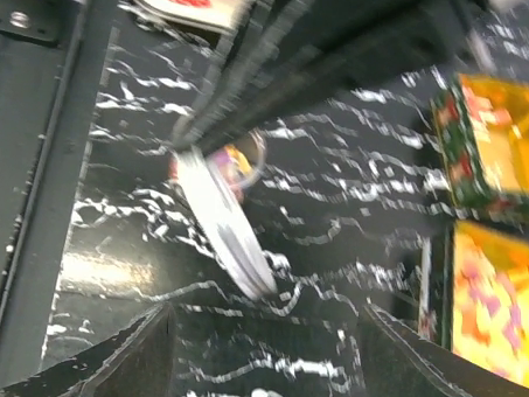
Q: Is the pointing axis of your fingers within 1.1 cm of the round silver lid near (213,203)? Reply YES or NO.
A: NO.
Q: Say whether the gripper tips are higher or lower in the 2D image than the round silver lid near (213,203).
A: Lower.
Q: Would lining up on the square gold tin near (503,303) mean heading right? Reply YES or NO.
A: YES.
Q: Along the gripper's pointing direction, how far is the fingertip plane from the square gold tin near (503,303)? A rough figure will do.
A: 20 cm.
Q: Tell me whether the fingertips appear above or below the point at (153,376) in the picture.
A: Above.
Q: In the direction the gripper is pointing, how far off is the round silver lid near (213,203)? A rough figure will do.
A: 6 cm.
